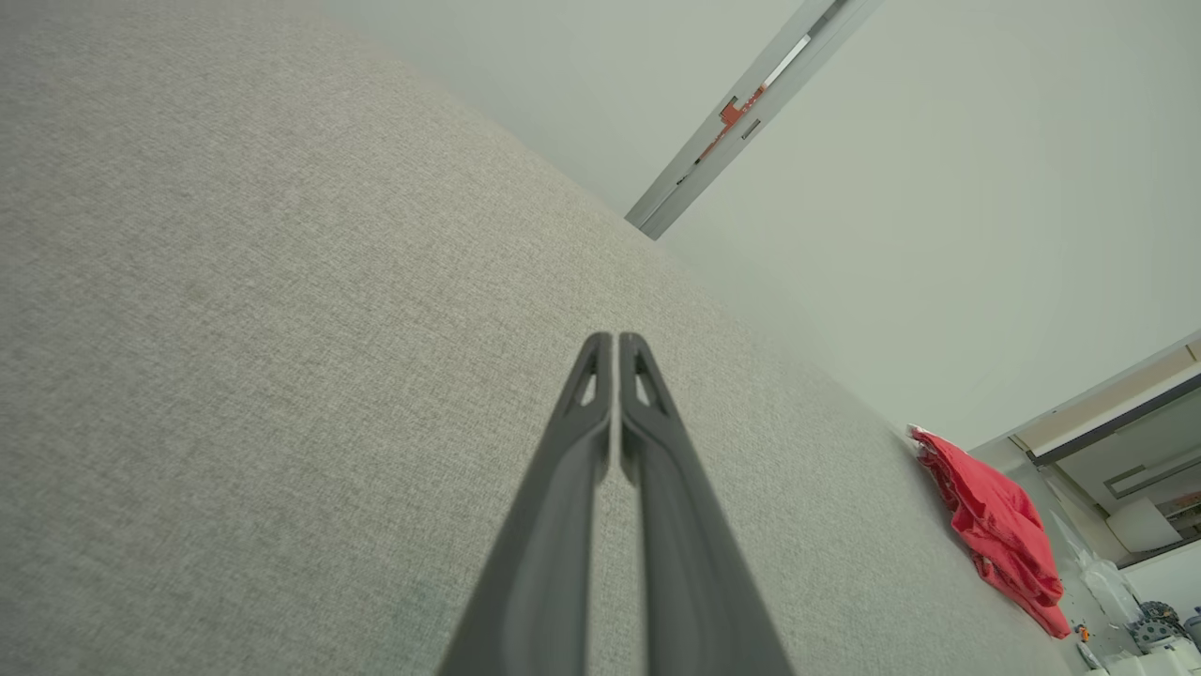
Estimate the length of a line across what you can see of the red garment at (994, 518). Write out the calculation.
Real size ~ 24.4 cm
Edge pixels: (953, 444), (1061, 637)
Apparent size = sqrt((1061 - 953)**2 + (637 - 444)**2) = 221 px
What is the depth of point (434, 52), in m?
0.683
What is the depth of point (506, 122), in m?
0.734
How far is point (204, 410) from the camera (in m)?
0.152
